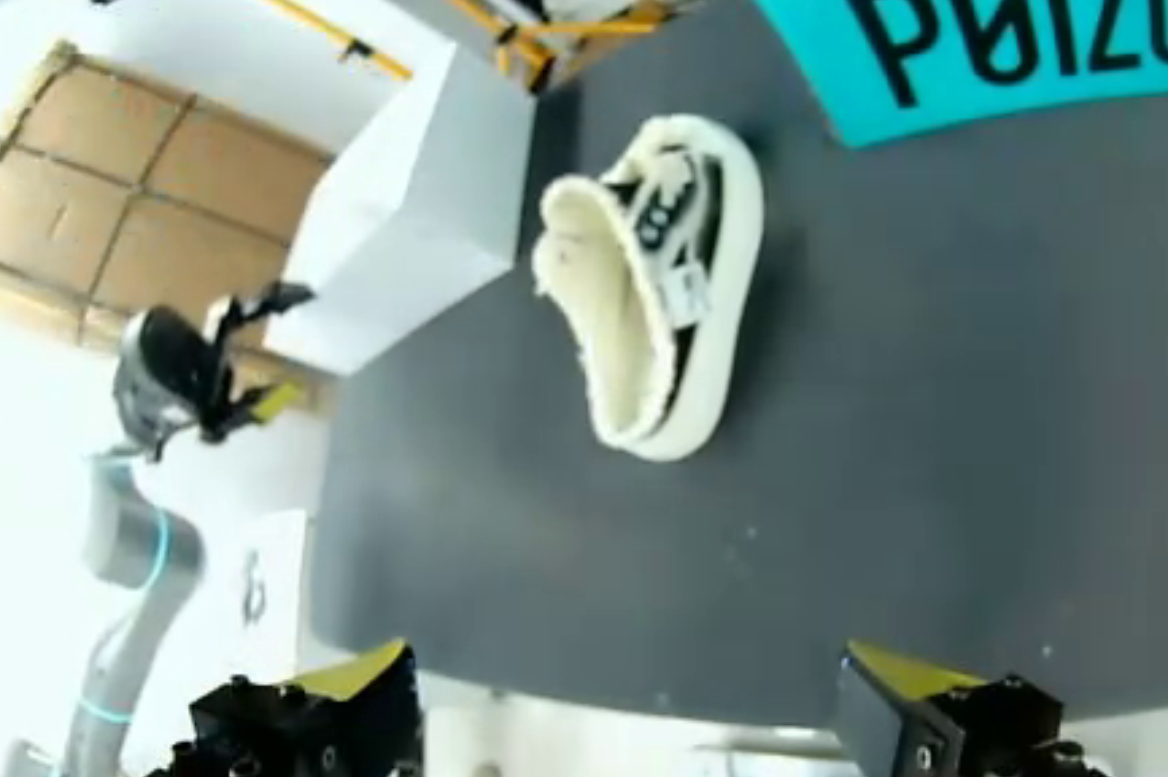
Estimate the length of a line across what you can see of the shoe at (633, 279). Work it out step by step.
Real span: about 14.1 cm
Endpoints: (532, 257), (742, 303)
Span in the image = sqrt((742 - 532)^2 + (303 - 257)^2) = 215 px
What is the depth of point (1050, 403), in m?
0.235
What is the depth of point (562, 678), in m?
0.388
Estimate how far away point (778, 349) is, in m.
0.345
